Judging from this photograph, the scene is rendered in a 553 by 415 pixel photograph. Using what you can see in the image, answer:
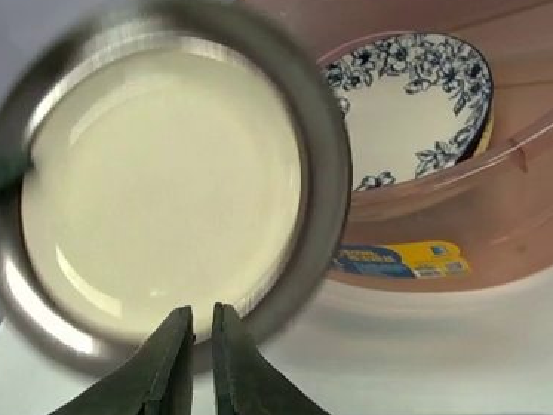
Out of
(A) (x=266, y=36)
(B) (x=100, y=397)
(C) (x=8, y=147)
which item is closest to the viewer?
(B) (x=100, y=397)

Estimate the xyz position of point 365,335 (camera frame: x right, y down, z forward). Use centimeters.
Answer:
(7.1, 10.3, 47.3)

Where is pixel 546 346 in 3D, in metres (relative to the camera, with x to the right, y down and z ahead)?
(0.177, 0.092, 0.396)

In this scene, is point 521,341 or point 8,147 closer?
point 8,147

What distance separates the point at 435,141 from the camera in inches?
19.69

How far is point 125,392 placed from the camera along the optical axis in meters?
0.087

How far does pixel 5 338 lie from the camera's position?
0.770m

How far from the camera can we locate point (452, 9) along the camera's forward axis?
60.9 cm

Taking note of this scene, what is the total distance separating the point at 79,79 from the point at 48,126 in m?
0.034

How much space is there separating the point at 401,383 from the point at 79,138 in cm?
28.3

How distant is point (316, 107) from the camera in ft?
0.966

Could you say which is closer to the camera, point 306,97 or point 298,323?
point 306,97

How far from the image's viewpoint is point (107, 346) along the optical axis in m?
0.294

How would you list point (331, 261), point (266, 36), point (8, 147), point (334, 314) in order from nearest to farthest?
point (331, 261)
point (266, 36)
point (8, 147)
point (334, 314)

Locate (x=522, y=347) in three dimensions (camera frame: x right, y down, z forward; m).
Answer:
(0.165, 0.095, 0.403)

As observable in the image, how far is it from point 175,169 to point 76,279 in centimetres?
8.1

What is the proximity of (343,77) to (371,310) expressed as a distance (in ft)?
0.813

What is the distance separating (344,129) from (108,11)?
15.6 cm

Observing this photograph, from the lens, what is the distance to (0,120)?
34.4 cm

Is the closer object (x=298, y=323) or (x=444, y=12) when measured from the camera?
(x=298, y=323)

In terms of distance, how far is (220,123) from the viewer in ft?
1.021

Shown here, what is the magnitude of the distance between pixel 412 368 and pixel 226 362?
0.361m

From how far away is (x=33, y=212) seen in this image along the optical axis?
331 mm
